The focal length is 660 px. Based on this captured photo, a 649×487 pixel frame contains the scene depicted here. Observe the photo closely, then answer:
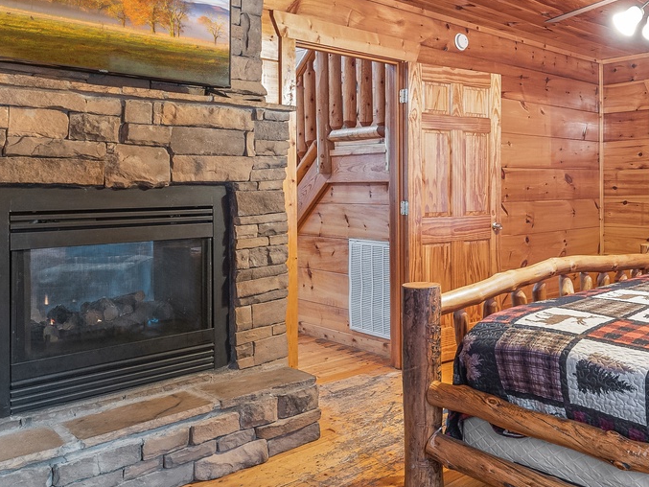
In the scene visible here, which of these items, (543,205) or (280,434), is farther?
(543,205)

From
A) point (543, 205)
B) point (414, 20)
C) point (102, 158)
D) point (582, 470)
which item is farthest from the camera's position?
point (543, 205)

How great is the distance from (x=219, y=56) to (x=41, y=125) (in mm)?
875

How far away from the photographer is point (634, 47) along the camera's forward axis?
519 cm

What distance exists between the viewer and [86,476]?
2829 millimetres

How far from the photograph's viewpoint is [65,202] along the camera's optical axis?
308 cm

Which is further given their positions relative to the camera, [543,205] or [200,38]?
[543,205]

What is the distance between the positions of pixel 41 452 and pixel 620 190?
15.7 ft

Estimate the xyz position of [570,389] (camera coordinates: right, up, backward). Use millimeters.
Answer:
(783, -464, -1996)

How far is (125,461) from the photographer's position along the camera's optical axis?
2.91 metres

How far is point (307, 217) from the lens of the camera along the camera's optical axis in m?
5.61

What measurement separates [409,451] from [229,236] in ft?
4.78

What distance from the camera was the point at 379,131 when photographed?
16.0 feet

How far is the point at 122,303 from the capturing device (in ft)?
10.9

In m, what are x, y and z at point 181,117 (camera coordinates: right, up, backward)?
(-0.63, 0.60, -3.28)

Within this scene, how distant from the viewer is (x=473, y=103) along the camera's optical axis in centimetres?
467

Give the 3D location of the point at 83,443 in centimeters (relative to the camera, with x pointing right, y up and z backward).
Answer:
(-84, -73, -281)

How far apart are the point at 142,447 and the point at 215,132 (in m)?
1.43

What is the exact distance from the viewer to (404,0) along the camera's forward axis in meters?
4.23

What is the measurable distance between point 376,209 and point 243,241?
5.11 ft

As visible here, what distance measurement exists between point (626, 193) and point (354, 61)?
106 inches

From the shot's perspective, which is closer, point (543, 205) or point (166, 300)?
point (166, 300)

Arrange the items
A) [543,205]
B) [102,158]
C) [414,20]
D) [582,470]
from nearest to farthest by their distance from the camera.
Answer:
[582,470] < [102,158] < [414,20] < [543,205]
